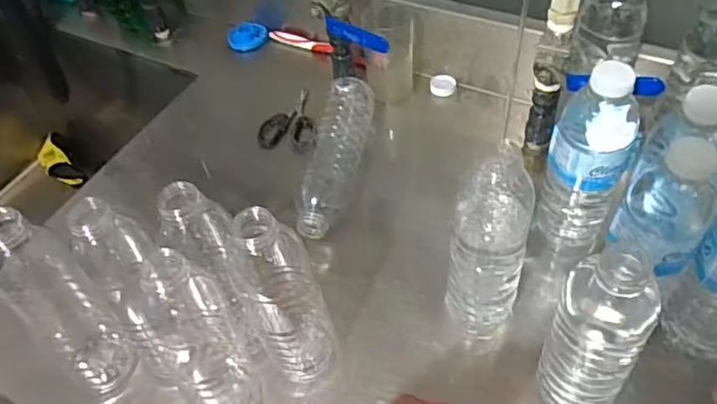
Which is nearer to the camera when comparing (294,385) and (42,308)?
(42,308)

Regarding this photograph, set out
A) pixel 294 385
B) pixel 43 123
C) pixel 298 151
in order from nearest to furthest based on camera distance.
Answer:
pixel 294 385 → pixel 298 151 → pixel 43 123

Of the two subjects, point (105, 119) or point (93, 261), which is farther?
point (105, 119)

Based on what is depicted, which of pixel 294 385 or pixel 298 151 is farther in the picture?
pixel 298 151

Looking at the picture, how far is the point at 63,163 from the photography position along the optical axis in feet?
4.003

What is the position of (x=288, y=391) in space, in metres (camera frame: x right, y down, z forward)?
(-0.062, 0.168, 0.537)

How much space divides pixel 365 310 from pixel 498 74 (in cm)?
34.6

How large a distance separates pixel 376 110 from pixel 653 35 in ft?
1.069

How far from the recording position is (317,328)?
0.567 m

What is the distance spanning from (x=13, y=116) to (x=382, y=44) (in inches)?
37.92

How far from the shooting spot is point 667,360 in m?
0.529

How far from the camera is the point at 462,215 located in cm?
47.3

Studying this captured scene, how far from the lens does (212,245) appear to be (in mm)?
456

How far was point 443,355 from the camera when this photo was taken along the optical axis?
0.549 m

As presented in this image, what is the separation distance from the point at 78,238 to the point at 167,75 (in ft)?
1.758

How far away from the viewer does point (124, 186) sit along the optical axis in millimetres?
742

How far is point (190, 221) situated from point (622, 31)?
0.432 meters

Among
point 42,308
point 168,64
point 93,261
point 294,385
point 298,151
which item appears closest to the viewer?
point 93,261

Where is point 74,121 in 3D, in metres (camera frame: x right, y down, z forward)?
(-0.591, -0.168, 1.258)

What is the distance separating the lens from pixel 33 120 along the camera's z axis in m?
1.231

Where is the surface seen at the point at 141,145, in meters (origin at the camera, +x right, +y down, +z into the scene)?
(-0.277, -0.072, 0.775)

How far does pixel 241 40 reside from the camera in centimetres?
87.0

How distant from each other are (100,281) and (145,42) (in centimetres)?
56.6
